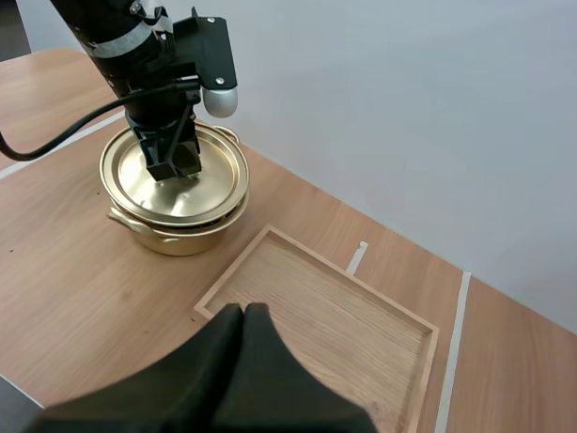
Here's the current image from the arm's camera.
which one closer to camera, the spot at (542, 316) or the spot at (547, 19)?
The spot at (547, 19)

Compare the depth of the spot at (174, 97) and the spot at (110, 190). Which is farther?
The spot at (110, 190)

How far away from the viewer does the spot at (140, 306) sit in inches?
15.6 inches

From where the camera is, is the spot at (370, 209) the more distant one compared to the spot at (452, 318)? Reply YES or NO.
YES

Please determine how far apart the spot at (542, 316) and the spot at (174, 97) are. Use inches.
23.6 inches

